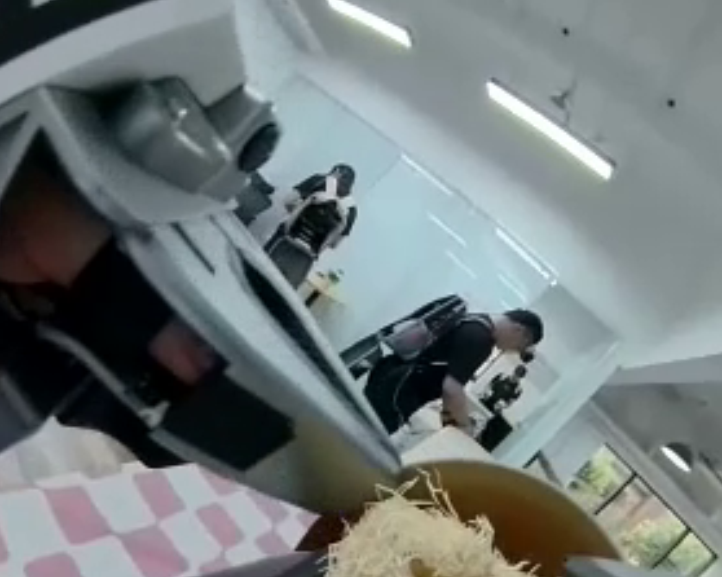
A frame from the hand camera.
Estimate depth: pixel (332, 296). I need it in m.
3.67 metres
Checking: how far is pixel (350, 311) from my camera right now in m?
4.27 metres
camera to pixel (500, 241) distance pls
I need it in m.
3.92 metres
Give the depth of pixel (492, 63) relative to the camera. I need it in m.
3.74 metres
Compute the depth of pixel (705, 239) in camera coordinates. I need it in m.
2.72 metres
